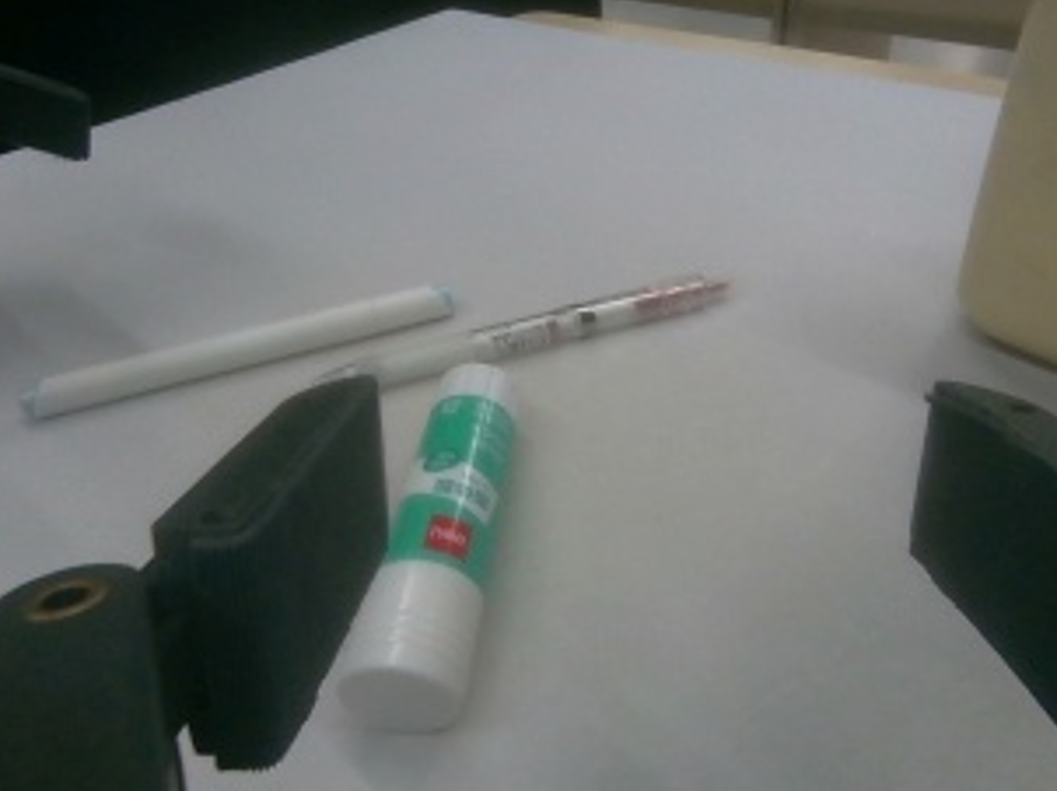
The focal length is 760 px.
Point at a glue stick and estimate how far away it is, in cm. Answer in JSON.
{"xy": [404, 670], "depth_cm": 14.6}
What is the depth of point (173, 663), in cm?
6.4
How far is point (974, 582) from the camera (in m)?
0.088
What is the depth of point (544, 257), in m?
0.311
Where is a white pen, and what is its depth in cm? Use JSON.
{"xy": [505, 341], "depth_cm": 25.6}
